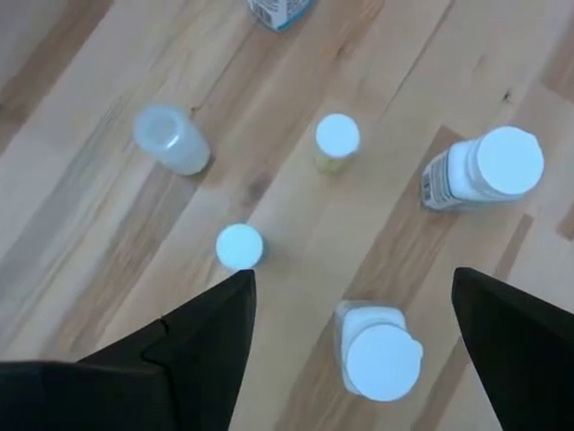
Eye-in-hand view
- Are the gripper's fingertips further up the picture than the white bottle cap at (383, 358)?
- Yes.
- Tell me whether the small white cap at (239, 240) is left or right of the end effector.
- Left, as far as I can tell.
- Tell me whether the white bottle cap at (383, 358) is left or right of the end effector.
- Right, as far as I can tell.
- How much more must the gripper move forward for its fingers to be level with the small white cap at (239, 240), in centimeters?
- 10.6 cm ahead.
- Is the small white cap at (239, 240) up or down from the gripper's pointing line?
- In the tool frame, the vertical direction toward the small white cap at (239, 240) is down.
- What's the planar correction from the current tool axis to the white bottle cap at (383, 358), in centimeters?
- To line the gripper up with the white bottle cap at (383, 358) in its own frame, it should move 2.2 cm right and 7.8 cm down.
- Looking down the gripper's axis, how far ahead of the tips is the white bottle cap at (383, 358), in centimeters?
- The white bottle cap at (383, 358) is 6.5 cm ahead.
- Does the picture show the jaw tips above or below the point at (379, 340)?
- In the picture, the jaw tips are above the point at (379, 340).
